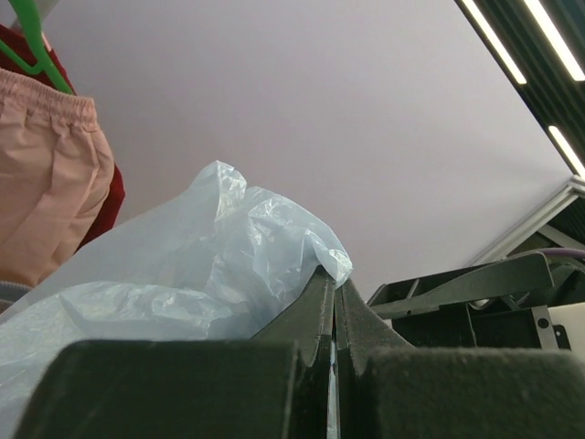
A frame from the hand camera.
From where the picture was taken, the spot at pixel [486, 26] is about 300.0 cm away.
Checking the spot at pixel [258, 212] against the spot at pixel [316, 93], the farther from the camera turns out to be the spot at pixel [316, 93].
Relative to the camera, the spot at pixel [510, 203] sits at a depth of 81.6 cm.
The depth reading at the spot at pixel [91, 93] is 77.4 cm.
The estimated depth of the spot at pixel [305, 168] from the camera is 80.5 cm.
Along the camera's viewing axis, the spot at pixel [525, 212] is 82.2 cm out.
